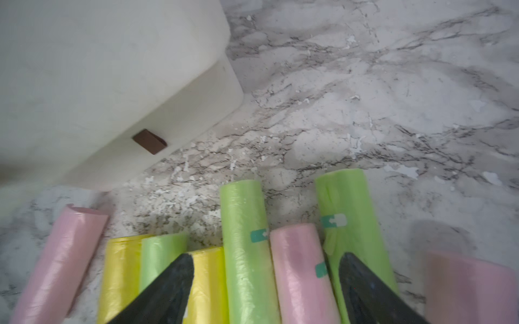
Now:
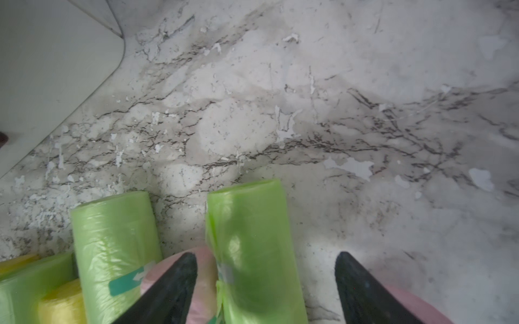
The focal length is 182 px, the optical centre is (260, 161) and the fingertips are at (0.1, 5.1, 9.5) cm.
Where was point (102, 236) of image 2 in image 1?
[239, 200]
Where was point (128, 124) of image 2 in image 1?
[242, 143]
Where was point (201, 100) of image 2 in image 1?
[296, 129]
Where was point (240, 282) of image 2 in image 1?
[348, 227]
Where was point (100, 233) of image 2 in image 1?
[238, 199]
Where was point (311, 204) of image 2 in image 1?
[378, 195]
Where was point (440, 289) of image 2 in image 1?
[482, 254]
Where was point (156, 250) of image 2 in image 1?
[267, 223]
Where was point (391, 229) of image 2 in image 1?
[438, 212]
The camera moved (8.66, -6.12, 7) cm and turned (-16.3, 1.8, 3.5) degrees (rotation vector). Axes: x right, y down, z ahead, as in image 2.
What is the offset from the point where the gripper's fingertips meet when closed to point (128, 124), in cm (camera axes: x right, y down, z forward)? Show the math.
Same point in image 1: (242, 143)
Lens distortion: small
Without the rotation = (242, 143) rotated by (16.3, -1.8, -3.5) degrees = (232, 89)
Disparity in x = 232 - 128 = 104 px
Pixels from centre = 232 - 260 = -28 px
Depth = (focal length * move right - pixels from centre * move ahead) / disparity = (182 * 8.66 - (-28) * 7) / 104 = (1576.12 - (-196)) / 104 = 1772.12 / 104 = 17.0 cm
Right of the camera ~ -12.4 cm
Down from the camera ~ -3.2 cm
Offset = (right, down, depth) - fingertips = (-12.4, -3.2, 17.0) - (0.1, 5.1, 9.5) = (-12.5, -8.3, 7.5) cm
Between the fingers? no
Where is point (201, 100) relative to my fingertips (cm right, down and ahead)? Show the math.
Same point in image 1: (296, 129)
Lens distortion: small
Without the rotation = (296, 129) rotated by (16.3, -1.8, -3.5) degrees = (289, 69)
Disparity in x = 289 - 201 = 88 px
Pixels from centre = 289 - 260 = 29 px
Depth = (focal length * move right - pixels from centre * move ahead) / disparity = (182 * 8.66 - 29 * 7) / 88 = (1576.12 - 203) / 88 = 1373.12 / 88 = 15.6 cm
Right of the camera ~ -5.1 cm
Down from the camera ~ -4.9 cm
Offset = (right, down, depth) - fingertips = (-5.1, -4.9, 15.6) - (0.1, 5.1, 9.5) = (-5.2, -10.0, 6.1) cm
Between the fingers? no
